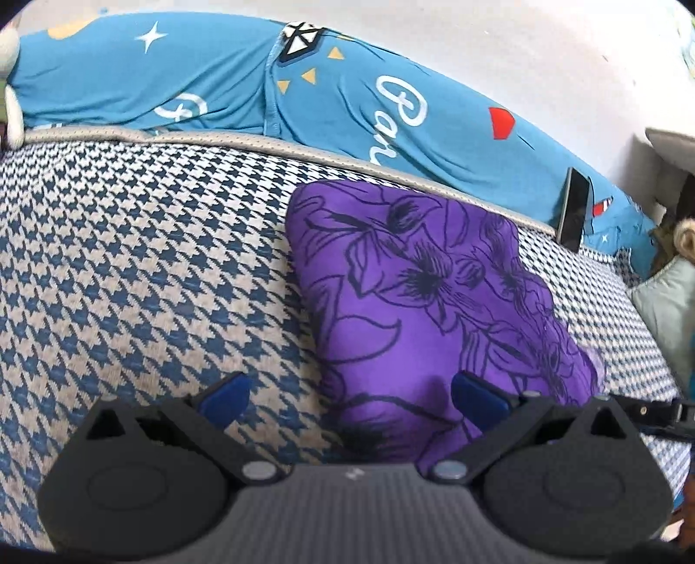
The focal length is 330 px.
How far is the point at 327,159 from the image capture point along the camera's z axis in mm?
380

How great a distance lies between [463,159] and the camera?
44.2cm

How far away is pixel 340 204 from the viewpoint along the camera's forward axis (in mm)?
213

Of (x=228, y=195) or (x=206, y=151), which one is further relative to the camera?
(x=206, y=151)

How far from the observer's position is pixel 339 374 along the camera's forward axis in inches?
6.25

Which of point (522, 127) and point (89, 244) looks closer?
point (89, 244)

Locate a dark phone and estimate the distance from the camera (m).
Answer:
[574,208], 0.510 m

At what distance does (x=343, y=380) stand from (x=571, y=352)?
9.06 inches

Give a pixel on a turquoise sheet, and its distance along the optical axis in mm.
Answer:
(217, 83), 312 mm

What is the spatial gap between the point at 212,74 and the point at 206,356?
351 mm

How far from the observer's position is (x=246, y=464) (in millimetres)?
60

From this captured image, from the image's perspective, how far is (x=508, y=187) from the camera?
48.0 cm

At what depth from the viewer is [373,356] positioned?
15.9cm

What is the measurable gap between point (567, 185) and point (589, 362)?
1.336ft

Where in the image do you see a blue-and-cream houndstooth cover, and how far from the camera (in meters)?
(130, 281), 0.187 meters

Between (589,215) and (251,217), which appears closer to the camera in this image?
(251,217)

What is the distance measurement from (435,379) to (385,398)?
0.03m

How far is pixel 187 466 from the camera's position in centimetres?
5.5

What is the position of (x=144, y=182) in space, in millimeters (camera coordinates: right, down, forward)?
(-204, -115, 252)

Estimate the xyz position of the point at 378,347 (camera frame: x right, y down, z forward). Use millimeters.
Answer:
(11, 23, 162)
